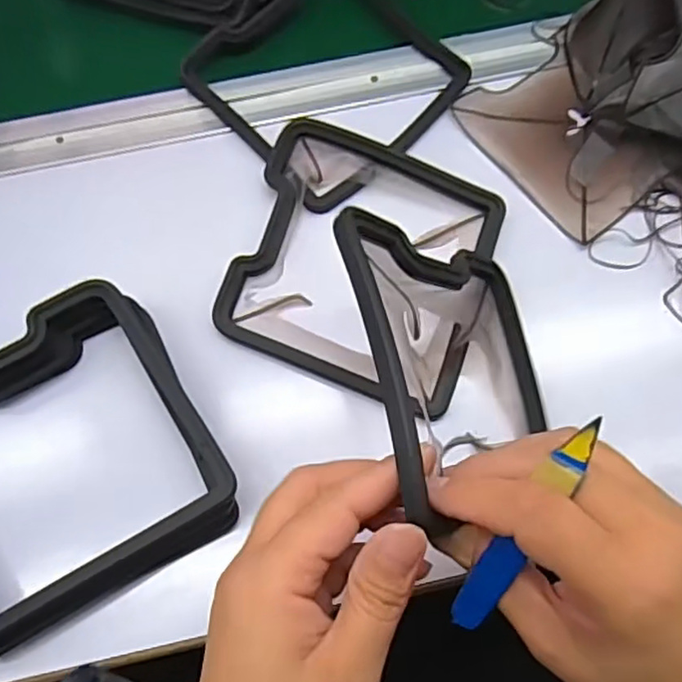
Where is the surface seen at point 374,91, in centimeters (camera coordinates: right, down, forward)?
(2.2, -16.1, 44.2)

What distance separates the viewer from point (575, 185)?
1.351 ft

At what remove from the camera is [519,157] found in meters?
0.420

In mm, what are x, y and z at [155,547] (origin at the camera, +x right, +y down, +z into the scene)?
(-91, 102, 310)

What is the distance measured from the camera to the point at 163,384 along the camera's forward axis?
0.348m

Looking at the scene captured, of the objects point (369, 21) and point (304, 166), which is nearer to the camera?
point (304, 166)

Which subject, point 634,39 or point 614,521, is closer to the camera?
point 614,521

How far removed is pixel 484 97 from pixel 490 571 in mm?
317

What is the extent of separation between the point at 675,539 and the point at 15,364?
0.322 meters

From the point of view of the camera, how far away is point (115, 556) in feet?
0.998

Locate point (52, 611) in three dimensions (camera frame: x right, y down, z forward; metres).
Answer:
(-0.139, 0.131, 0.303)

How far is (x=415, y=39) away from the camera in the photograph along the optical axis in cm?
45.5

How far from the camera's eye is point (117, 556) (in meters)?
0.304

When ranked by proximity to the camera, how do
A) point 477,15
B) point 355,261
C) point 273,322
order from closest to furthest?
point 355,261 < point 273,322 < point 477,15

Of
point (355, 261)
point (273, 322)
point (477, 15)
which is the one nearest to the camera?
point (355, 261)

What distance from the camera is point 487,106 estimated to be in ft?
1.427

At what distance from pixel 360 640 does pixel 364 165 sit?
0.288 metres

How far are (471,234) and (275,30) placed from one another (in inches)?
7.77

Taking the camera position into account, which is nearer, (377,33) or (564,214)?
(564,214)

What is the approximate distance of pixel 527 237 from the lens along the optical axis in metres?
0.401

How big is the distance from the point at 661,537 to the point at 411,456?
0.086 m

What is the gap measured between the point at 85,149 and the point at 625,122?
339 mm

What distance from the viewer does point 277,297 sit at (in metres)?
0.390
